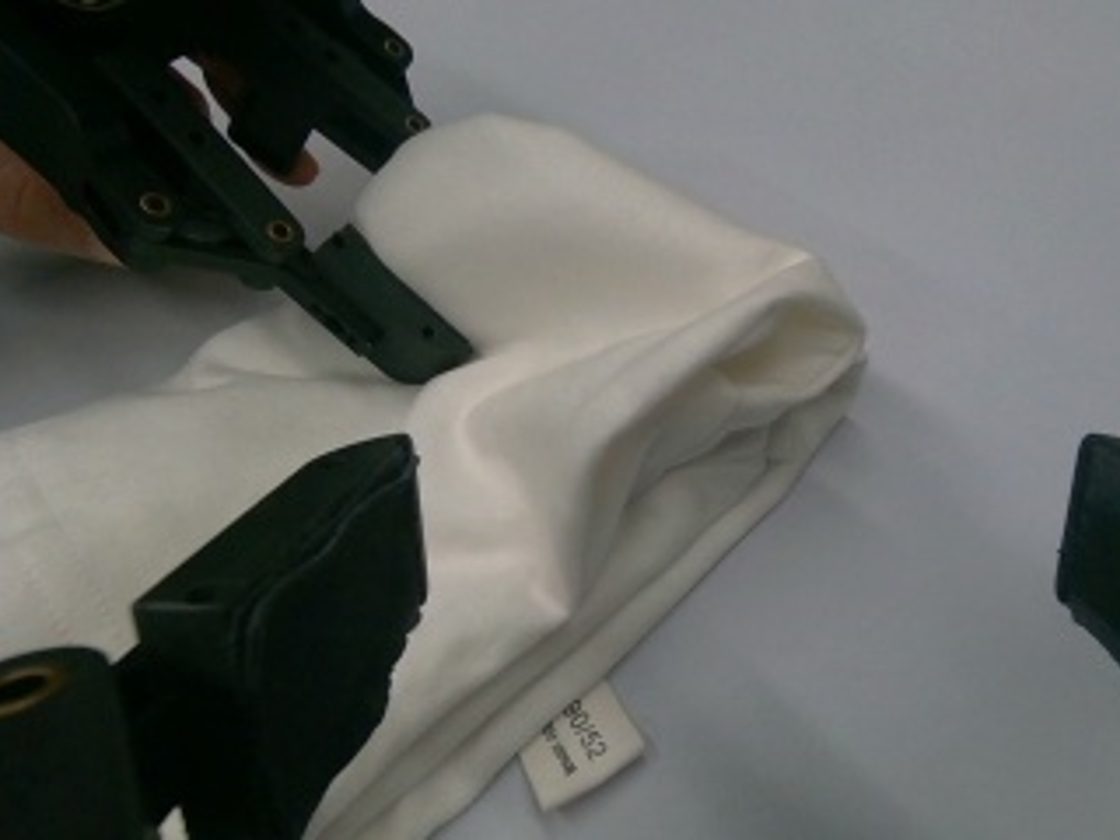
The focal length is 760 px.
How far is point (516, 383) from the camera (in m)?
0.164
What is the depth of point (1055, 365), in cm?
18.1
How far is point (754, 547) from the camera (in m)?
0.162
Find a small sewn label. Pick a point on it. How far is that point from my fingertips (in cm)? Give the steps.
Where the fingertips would meet: at (737, 479), depth ≈ 11.2 cm
Small sewn label: at (582, 743), depth ≈ 14.1 cm
Forward = object depth - fingertip depth = 14.1 - 11.2 = 2.9 cm
Right of the fingertips ≈ -2.6 cm
Down from the fingertips ≈ 5.2 cm
Distance = sqrt(forward^2 + right^2 + down^2) = sqrt(2.9^2 + (-2.6)^2 + 5.2^2) = 6.5 cm
